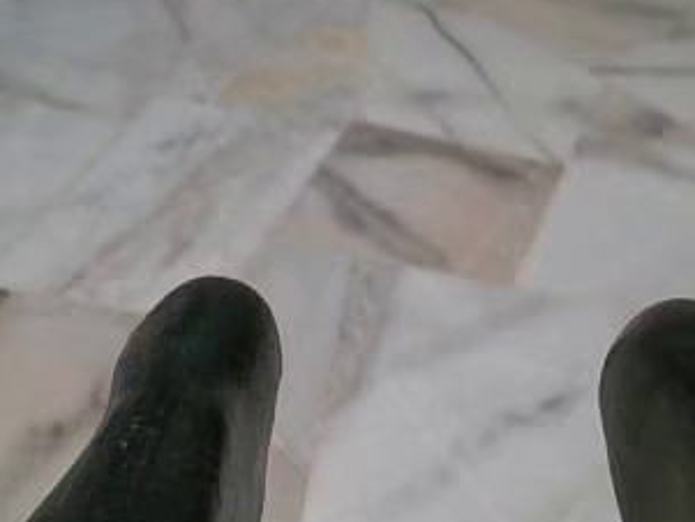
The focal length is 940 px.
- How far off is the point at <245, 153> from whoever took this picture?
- 129.3 cm
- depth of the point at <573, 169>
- 121.2 cm
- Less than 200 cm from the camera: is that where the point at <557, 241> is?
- yes
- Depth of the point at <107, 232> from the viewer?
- 120.0 cm
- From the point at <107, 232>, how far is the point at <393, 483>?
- 52.1 cm
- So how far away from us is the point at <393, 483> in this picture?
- 91.0 cm
